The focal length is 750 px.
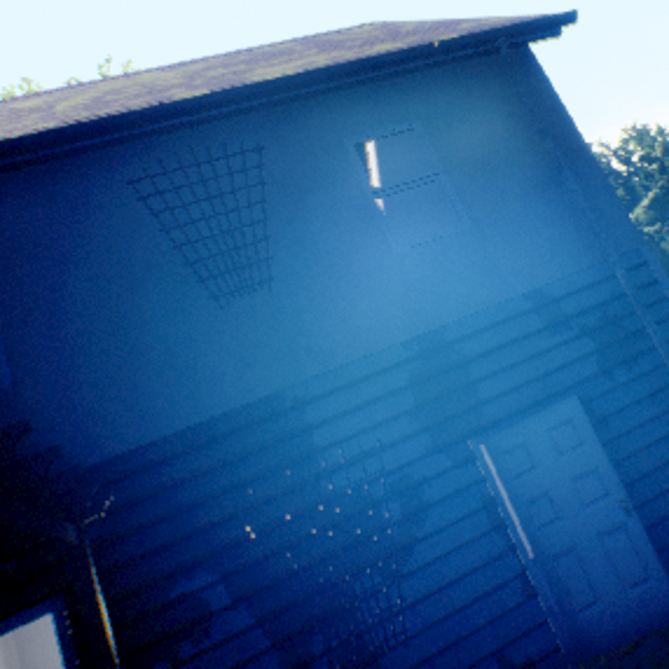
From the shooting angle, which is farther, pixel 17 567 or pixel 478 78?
pixel 478 78

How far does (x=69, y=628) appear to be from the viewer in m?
7.32

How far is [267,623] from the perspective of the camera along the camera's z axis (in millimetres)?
7467

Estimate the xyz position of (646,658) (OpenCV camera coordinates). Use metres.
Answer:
(2.72, 2.73, 6.78)

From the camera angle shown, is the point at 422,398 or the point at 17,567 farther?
the point at 422,398

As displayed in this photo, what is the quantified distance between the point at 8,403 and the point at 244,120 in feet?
12.6

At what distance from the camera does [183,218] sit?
847 cm

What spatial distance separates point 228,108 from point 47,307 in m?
2.87

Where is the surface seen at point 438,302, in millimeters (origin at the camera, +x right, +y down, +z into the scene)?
(1195, -384, 8490)

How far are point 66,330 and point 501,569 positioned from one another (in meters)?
4.88

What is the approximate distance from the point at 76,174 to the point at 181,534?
3.92 m

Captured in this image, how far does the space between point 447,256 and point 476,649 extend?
12.9 ft

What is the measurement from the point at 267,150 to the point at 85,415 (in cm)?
339

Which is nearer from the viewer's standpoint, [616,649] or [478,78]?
[616,649]

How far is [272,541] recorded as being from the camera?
25.1 ft

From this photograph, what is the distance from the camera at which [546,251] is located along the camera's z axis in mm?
8818

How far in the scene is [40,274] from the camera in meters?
8.15

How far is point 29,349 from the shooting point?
26.0ft

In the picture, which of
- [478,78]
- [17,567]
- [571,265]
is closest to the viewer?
[17,567]

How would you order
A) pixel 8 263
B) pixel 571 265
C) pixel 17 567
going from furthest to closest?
pixel 571 265 > pixel 8 263 > pixel 17 567

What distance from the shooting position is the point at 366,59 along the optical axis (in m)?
8.82

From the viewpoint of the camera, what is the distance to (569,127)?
9395mm

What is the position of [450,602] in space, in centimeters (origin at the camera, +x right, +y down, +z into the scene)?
(115, 246, 765)
